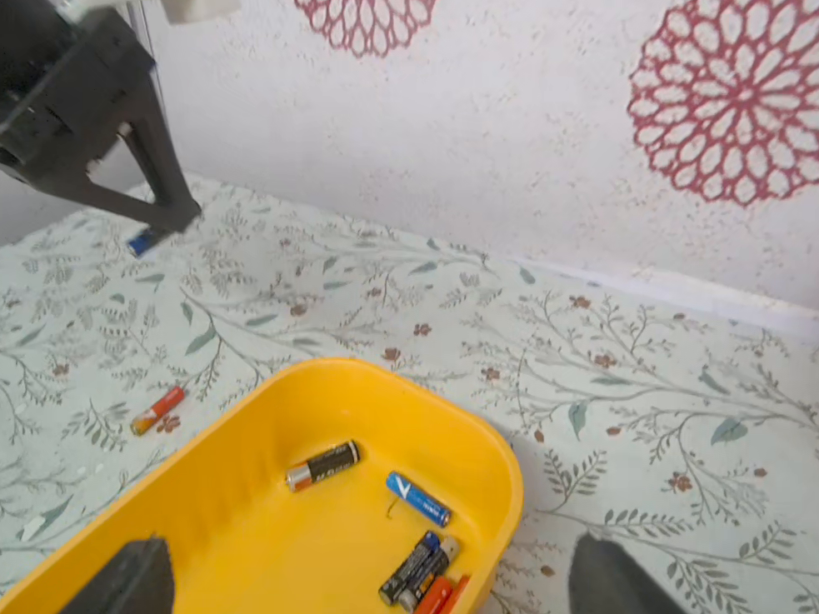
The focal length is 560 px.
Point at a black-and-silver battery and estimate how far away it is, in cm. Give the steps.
Location: (328, 463)
Endpoints: (286, 483), (359, 448)
Size in the image = sqrt((359 - 286)^2 + (483 - 448)^2) = 81 px
True size ≈ 5.1 cm
Distance = focal length * true size / size in the image = 560 * 5.1 / 81 = 35.3 cm
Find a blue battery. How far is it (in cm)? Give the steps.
Location: (411, 494)
Endpoints: (388, 476), (448, 521)
Size in the image = sqrt((448 - 388)^2 + (521 - 476)^2) = 75 px
True size ≈ 4.3 cm
Distance = focal length * true size / size in the image = 560 * 4.3 / 75 = 32.1 cm
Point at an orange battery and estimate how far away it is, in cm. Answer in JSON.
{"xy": [428, 609], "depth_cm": 28.7}
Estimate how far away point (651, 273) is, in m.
0.540
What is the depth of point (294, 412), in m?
0.366
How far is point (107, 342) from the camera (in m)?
0.502
